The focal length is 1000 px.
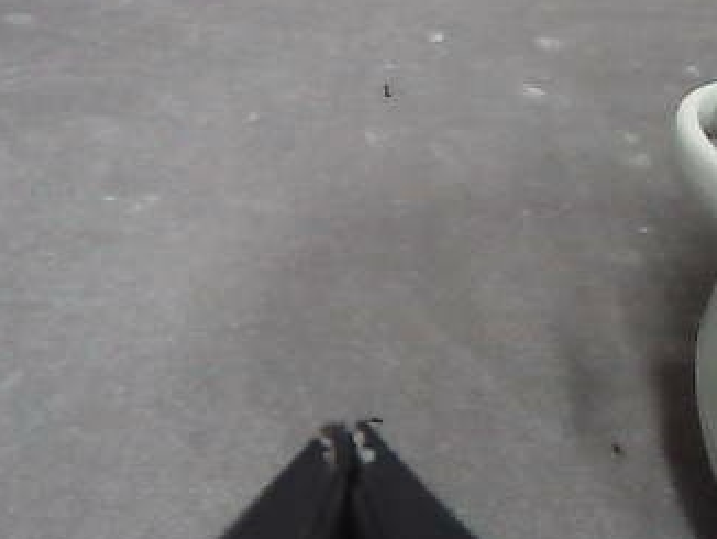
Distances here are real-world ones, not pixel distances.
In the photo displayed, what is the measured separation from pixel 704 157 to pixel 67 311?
225 millimetres

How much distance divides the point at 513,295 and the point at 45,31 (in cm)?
32.2

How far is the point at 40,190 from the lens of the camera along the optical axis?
1.335 feet

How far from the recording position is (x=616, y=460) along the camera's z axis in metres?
0.300

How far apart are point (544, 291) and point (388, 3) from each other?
1.000 ft

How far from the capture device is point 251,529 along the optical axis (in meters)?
0.099

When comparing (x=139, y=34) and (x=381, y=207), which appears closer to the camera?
(x=381, y=207)

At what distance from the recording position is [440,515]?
0.102 meters

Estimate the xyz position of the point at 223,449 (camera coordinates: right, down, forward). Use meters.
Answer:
(-0.040, 0.053, 0.294)

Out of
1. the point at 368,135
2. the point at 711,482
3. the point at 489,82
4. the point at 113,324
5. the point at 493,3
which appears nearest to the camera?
the point at 711,482

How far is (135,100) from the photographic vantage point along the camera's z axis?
482mm

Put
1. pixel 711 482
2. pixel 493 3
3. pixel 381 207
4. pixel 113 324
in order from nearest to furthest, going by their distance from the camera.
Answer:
pixel 711 482, pixel 113 324, pixel 381 207, pixel 493 3

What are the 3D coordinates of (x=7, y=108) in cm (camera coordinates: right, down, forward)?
(-16.4, -7.5, 46.6)

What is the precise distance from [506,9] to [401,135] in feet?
0.629

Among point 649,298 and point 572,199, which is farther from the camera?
point 572,199

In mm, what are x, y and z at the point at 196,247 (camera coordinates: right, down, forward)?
(-62, -8, 380)

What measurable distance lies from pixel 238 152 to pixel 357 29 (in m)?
0.165

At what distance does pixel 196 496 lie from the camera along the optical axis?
27.9 cm

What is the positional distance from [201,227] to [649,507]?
197 mm

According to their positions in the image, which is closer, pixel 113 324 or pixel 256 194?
pixel 113 324

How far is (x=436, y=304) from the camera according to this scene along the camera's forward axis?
0.359 metres

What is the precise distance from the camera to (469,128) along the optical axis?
0.478 meters

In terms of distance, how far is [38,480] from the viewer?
0.280 meters
